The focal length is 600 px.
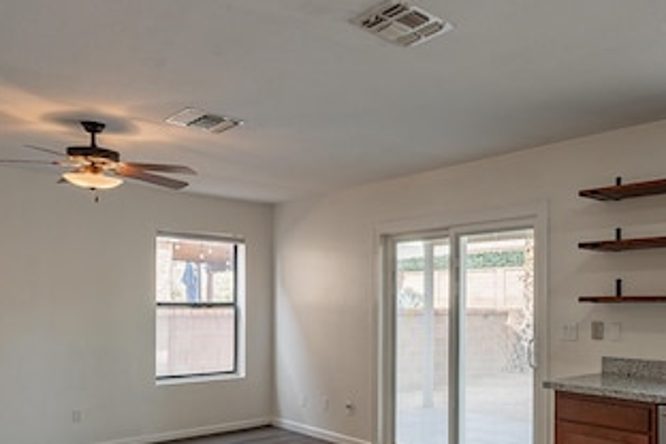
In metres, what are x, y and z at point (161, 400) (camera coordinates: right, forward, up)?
(-1.69, 6.48, -1.86)

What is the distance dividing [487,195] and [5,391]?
4505mm

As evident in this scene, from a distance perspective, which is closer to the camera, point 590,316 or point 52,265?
point 590,316

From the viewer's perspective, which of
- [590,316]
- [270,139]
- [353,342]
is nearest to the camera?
[590,316]

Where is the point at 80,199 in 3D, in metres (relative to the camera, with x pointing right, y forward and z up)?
(-2.25, 6.30, 0.15)

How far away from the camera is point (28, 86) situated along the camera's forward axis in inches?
145

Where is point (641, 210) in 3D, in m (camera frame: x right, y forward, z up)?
(1.98, 3.57, 0.09)

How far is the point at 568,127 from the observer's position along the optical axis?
12.5ft

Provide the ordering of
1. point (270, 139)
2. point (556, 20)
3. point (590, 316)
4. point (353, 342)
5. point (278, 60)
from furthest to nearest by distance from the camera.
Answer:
point (353, 342), point (270, 139), point (590, 316), point (278, 60), point (556, 20)

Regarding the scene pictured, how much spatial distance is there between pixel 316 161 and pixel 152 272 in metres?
2.46

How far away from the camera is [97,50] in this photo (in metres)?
3.15

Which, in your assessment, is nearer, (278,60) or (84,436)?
(278,60)

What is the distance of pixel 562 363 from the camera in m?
3.94

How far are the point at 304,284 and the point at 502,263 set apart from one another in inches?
107

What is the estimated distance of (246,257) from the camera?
7175mm

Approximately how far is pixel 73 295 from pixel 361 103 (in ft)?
12.6

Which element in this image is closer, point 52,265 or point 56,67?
point 56,67

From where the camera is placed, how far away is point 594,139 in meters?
3.94

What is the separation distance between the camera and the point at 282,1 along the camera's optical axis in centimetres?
255

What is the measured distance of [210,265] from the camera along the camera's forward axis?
7.07 meters

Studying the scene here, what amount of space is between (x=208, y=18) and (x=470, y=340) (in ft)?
10.5

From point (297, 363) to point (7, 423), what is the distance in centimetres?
259

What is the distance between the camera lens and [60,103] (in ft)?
13.0
